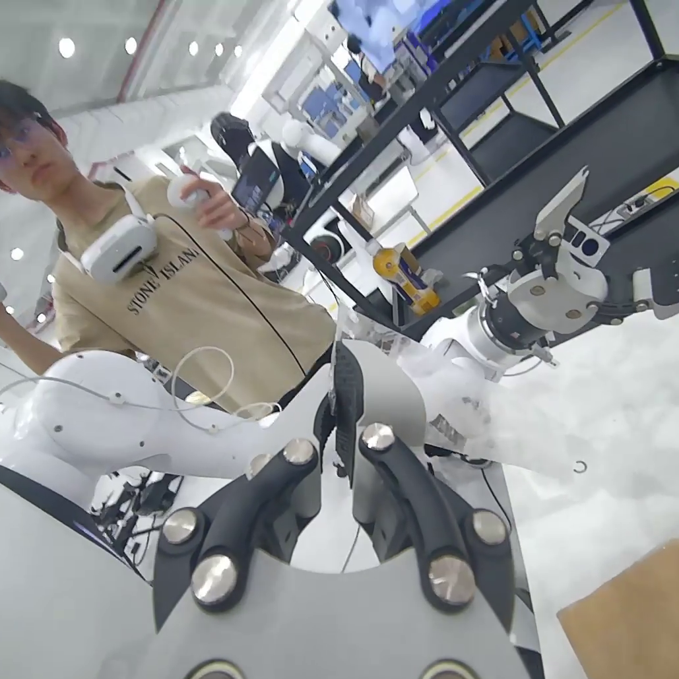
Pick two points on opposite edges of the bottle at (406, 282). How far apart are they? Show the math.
Actual span ≈ 19.9 cm
Edge pixels: (368, 242), (432, 309)
Span in the image = √((432 - 368)² + (309 - 242)²) = 93 px
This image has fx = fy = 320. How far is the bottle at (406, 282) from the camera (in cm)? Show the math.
Depth = focal length · actual span / span in the image = 320 · 19.9 / 93 = 68.5 cm
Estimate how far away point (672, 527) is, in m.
0.328
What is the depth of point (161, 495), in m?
2.326
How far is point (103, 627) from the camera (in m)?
0.194
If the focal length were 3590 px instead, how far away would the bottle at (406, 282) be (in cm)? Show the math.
Depth = focal length · actual span / span in the image = 3590 · 19.9 / 93 = 768.2 cm
